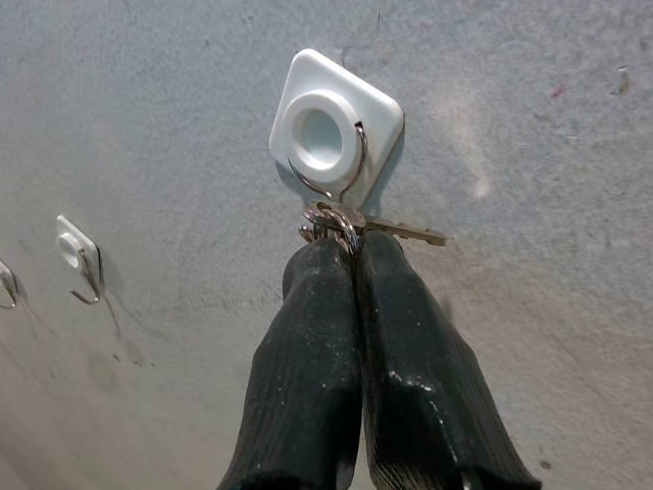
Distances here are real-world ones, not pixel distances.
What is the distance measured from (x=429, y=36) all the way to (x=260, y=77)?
0.063 meters

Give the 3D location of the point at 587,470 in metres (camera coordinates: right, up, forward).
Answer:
(0.092, -0.081, 0.140)

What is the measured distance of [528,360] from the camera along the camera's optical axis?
5.36 inches

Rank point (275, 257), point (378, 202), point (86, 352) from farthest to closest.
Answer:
1. point (86, 352)
2. point (275, 257)
3. point (378, 202)

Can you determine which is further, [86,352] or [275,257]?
[86,352]

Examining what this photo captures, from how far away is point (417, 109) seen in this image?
0.121 meters

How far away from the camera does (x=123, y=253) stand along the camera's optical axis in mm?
264

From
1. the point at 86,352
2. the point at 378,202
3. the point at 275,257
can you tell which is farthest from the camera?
the point at 86,352

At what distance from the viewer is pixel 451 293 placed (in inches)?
5.56

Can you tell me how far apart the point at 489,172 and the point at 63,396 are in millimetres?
579

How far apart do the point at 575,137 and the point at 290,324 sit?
0.086 m

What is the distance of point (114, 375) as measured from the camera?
1.215ft

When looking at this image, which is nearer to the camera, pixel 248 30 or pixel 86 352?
pixel 248 30

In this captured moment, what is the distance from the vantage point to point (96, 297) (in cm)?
30.8

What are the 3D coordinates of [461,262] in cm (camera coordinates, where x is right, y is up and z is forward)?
(4.6, -0.8, 13.4)

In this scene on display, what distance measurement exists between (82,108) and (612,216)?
24.3 cm

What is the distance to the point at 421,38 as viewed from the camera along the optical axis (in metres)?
0.112

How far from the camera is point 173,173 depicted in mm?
201

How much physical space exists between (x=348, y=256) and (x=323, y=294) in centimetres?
3.6

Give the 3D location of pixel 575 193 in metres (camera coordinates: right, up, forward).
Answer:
(0.067, 0.012, 0.107)

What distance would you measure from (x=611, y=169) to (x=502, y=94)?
3.3 cm

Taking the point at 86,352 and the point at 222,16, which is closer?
the point at 222,16

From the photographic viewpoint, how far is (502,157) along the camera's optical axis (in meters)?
0.114
